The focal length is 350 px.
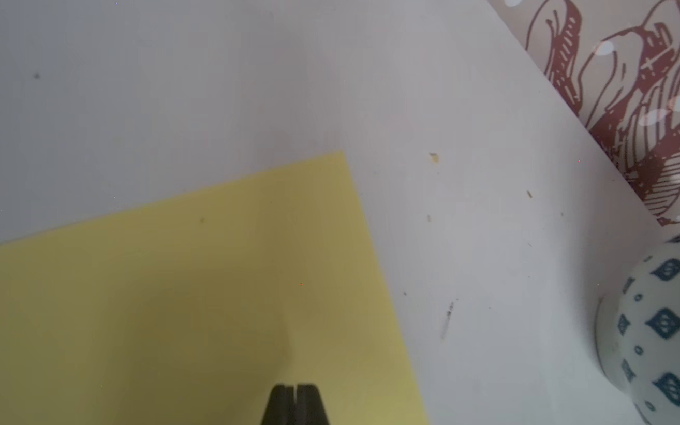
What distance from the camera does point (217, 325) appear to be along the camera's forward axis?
0.323 ft

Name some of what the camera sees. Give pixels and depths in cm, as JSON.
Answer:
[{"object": "square yellow paper", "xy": [154, 346], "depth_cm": 8.9}]

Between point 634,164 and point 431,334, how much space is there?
206 millimetres

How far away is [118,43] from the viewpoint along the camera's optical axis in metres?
0.093

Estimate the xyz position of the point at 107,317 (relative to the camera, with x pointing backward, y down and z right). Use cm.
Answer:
(-8.4, 2.5, -6.0)

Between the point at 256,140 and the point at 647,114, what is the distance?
0.779ft

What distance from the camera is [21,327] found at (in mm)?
74

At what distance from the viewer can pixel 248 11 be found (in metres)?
0.117

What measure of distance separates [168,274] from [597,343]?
0.702ft

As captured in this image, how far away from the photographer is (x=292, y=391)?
0.099 meters

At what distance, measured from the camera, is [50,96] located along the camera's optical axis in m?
0.082

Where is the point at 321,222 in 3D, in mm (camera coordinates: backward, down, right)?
(-122, 3, -7)

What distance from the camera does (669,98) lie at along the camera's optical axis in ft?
0.705

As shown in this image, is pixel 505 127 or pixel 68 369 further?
pixel 505 127

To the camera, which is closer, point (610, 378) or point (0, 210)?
point (0, 210)

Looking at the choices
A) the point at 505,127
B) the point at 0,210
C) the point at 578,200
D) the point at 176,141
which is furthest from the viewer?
the point at 578,200

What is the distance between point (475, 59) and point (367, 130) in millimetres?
82

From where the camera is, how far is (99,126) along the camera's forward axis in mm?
88
